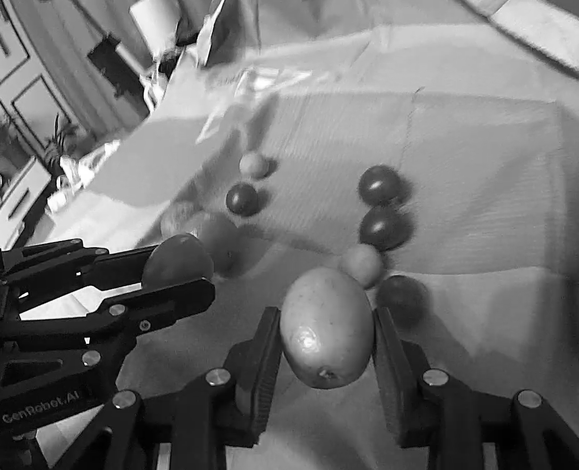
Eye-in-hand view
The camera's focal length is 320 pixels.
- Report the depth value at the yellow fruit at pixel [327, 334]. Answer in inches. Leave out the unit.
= 3.7
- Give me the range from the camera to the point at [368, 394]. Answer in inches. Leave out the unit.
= 5.5
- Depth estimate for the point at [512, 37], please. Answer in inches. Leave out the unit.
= 11.1
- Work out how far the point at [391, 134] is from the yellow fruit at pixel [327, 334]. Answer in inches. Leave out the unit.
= 8.1
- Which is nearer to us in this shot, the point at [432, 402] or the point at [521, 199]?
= point at [432, 402]
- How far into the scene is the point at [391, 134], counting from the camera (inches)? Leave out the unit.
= 9.7
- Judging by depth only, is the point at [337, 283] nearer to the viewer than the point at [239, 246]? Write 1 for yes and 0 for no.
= 1
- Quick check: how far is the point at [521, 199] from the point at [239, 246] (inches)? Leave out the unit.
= 7.6
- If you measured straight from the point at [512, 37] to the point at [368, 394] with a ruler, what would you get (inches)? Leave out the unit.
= 17.6
